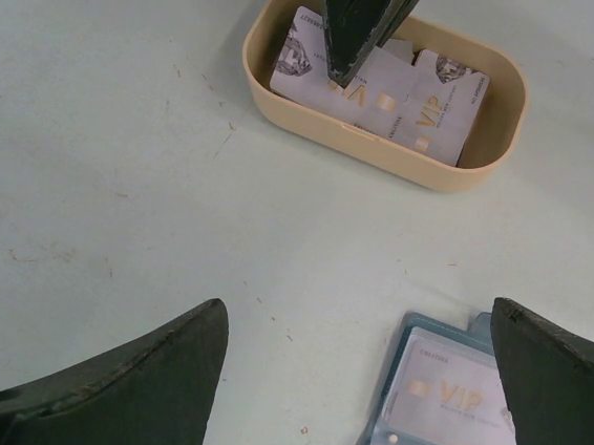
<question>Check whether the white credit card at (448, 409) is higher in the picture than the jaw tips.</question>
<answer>no</answer>
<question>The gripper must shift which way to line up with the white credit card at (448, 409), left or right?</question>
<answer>right</answer>
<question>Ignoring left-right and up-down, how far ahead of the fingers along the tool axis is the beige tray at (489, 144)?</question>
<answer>about 17.7 centimeters</answer>
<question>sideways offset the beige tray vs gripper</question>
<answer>right 9.0 centimeters</answer>
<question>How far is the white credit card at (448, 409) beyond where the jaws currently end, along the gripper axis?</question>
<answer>about 1.9 centimeters</answer>
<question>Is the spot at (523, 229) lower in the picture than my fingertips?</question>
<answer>no</answer>
